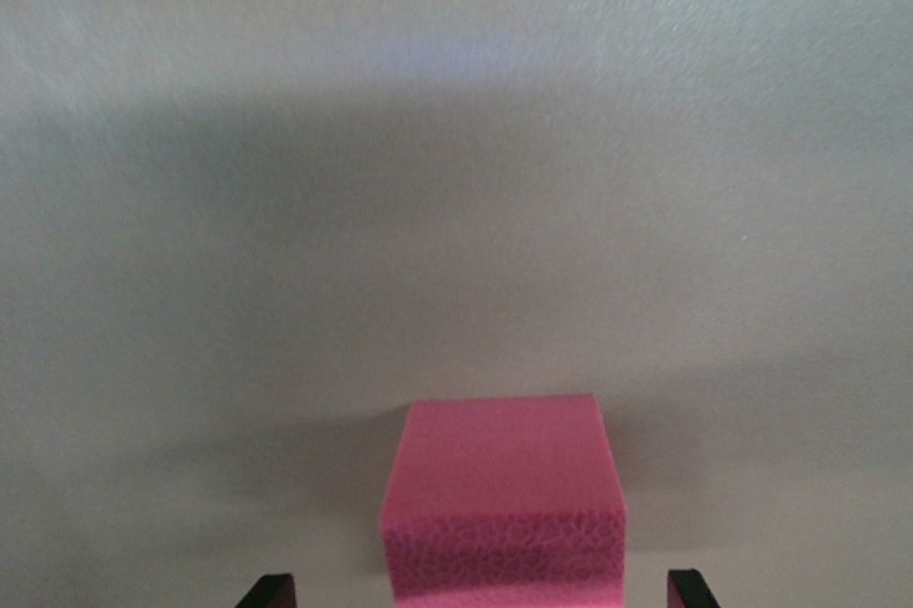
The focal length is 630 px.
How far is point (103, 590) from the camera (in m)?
0.23
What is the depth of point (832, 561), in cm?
22.8
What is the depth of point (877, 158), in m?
0.17
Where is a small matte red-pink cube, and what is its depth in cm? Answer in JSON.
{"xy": [504, 543], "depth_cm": 15.0}
